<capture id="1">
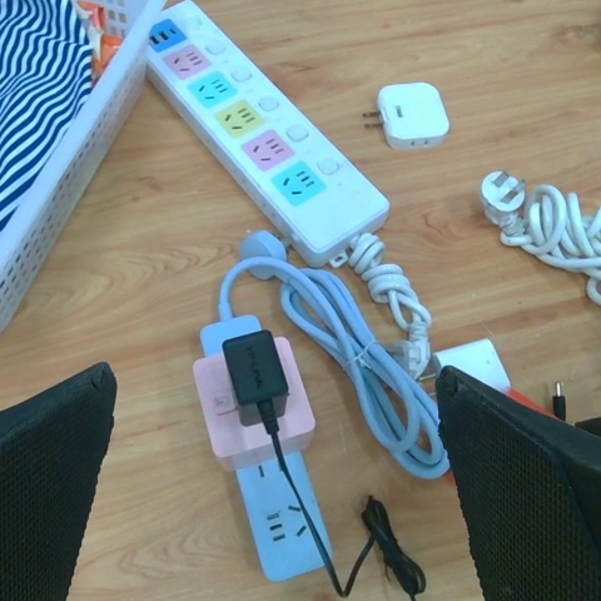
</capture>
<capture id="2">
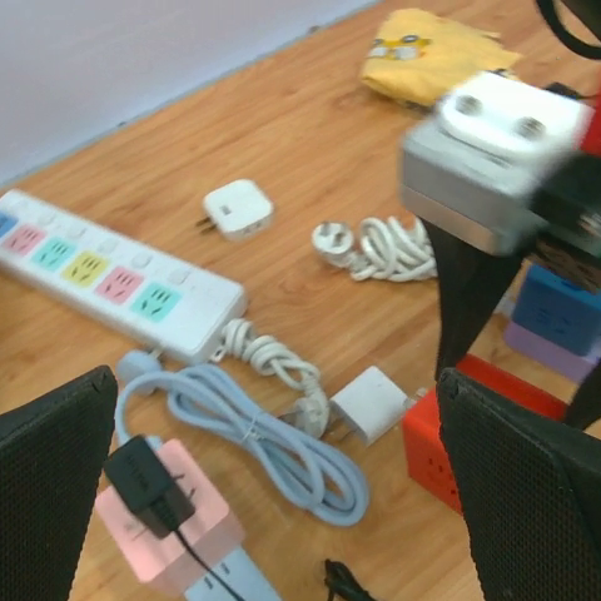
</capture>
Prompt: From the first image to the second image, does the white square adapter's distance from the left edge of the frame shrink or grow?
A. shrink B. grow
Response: A.

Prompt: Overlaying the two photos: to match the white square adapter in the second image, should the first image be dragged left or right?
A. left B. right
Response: A.

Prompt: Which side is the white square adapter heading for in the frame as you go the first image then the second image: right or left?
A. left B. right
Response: A.

